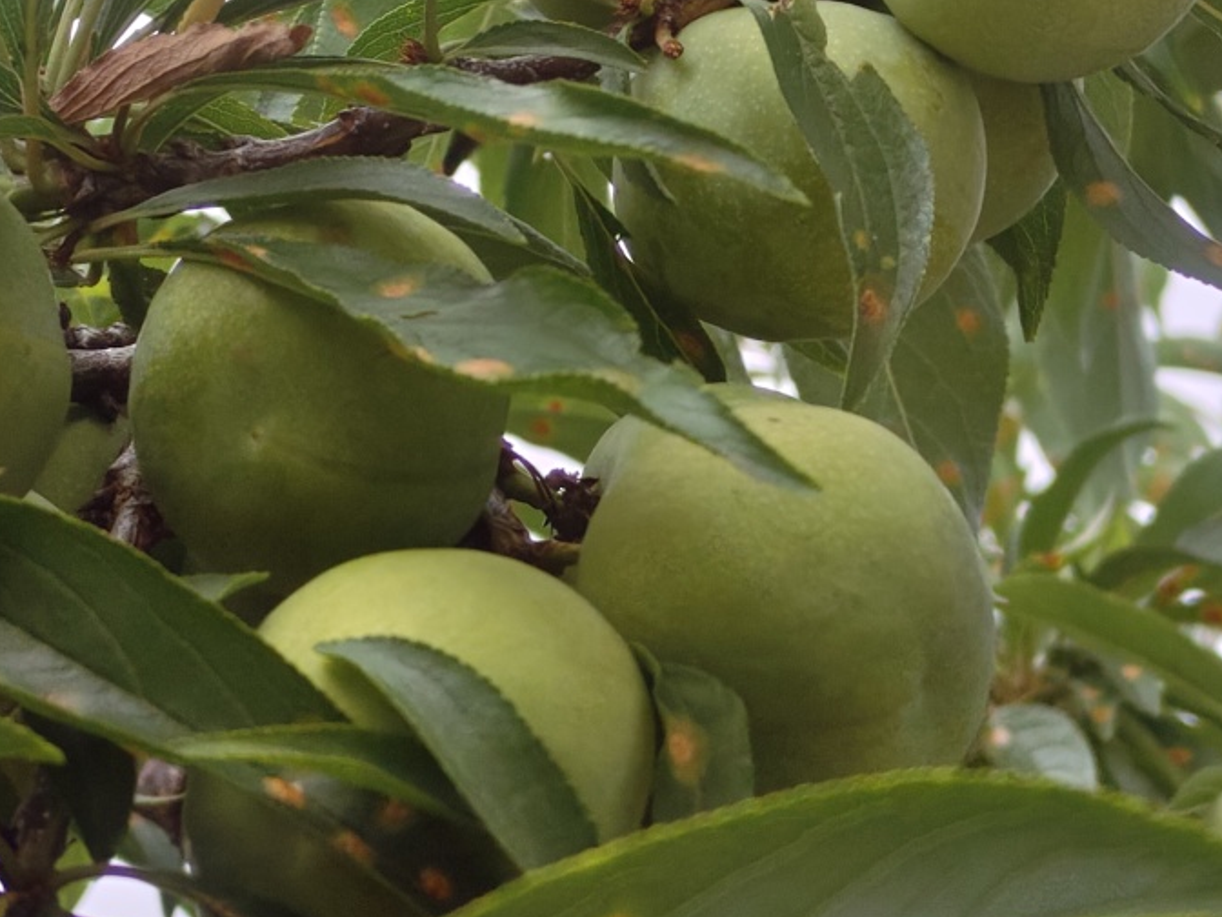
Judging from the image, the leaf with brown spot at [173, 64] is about 3.3 cm long.
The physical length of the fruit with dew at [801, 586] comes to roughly 5.4 cm.
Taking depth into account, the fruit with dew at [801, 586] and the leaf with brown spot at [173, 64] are 9.9 cm apart.
